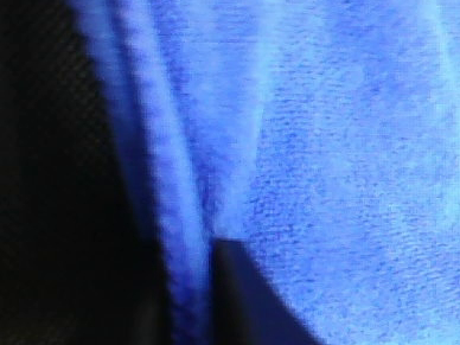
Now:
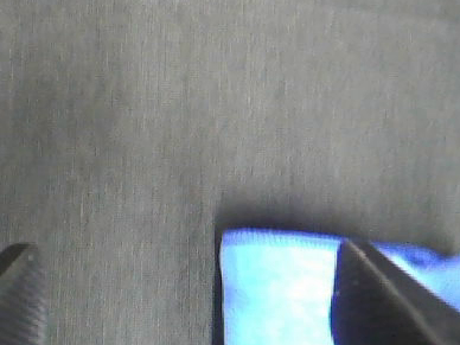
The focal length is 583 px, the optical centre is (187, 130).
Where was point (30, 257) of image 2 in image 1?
on the gripper
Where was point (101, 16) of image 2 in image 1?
out of view
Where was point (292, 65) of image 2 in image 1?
out of view
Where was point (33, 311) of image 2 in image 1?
on the gripper
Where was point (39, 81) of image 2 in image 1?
out of view
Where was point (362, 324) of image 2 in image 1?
on the gripper
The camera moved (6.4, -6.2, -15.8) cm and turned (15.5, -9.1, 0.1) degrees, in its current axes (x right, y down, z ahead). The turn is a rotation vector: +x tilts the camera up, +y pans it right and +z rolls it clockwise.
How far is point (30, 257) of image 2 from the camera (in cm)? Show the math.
Match in image 1: it moves with the camera, so can't triangulate
Estimated depth: about 10.8 cm
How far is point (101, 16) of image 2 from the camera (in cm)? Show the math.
Match in image 1: out of view, so can't triangulate
Estimated depth: about 28.8 cm
